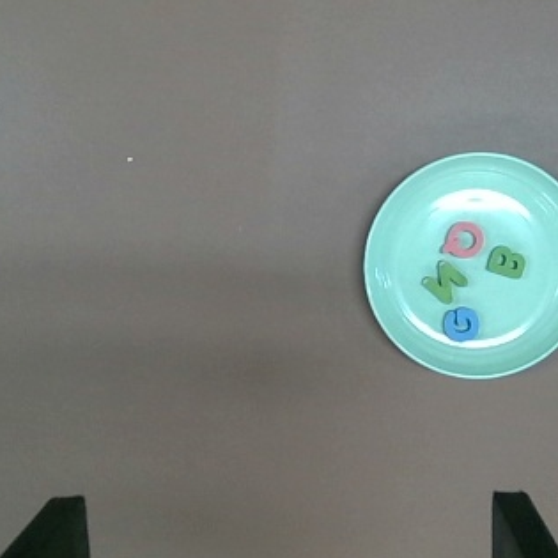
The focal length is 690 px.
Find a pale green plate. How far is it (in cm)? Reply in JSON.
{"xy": [479, 261], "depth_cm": 61.4}
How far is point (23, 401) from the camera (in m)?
0.657
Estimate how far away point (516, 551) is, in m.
0.125
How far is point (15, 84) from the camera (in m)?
0.629
